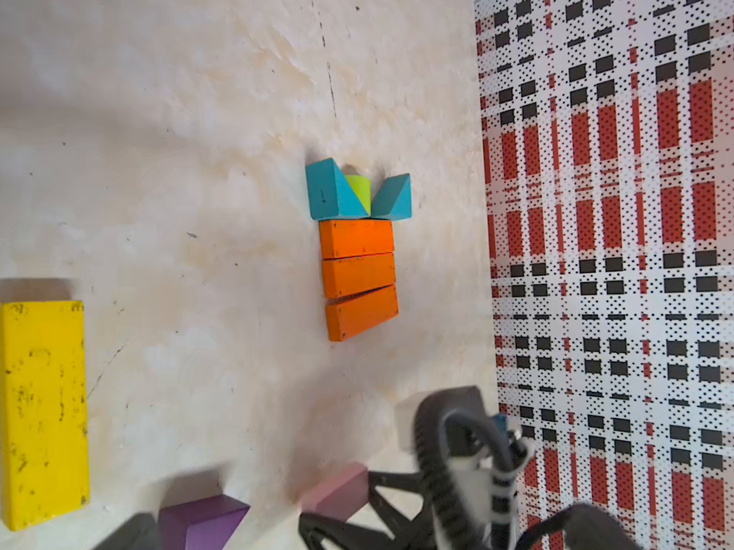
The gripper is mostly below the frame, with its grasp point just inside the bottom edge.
Left or right of the gripper: the yellow block at pixel 38,328? Answer in JSON.
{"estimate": "left"}

Give the distance from the end effector fingertips to the orange block at pixel 367,310. (in inches) Round it. Answer in JSON.
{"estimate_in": 11}

Estimate how much forward motion is left before the fingertips come level with the yellow block at pixel 38,328. (in inches) Round it. Answer in JSON.
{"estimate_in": 4}

